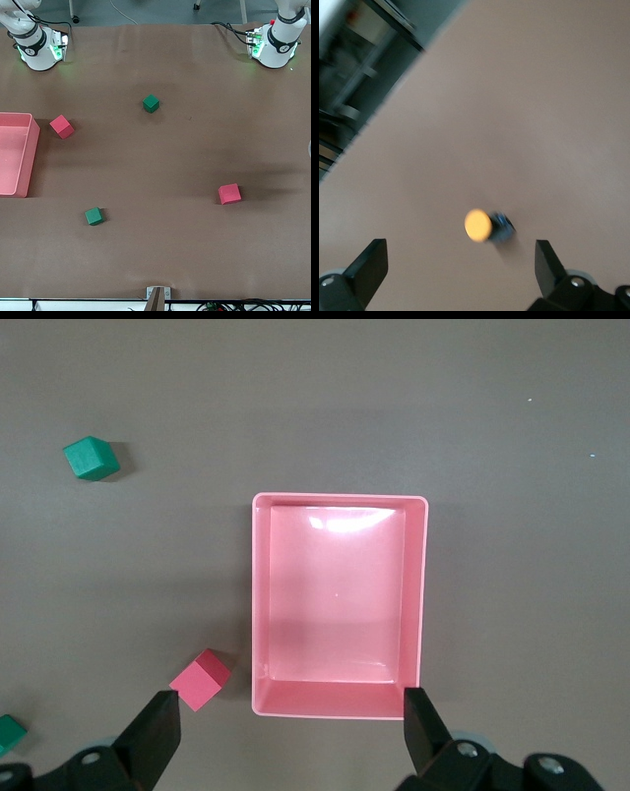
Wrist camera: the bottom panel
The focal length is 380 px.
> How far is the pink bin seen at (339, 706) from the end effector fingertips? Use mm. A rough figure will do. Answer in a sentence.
The gap between the jaw tips and the pink bin seen at (339, 706) is about 445 millimetres.
